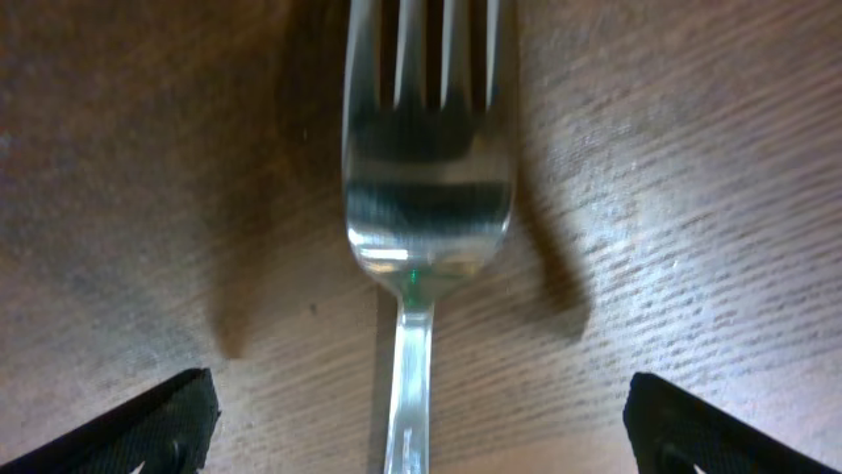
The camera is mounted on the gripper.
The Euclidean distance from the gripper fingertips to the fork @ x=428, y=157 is 5.3 cm.
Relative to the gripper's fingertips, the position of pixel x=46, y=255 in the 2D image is higher.
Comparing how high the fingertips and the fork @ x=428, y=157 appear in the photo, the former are lower.
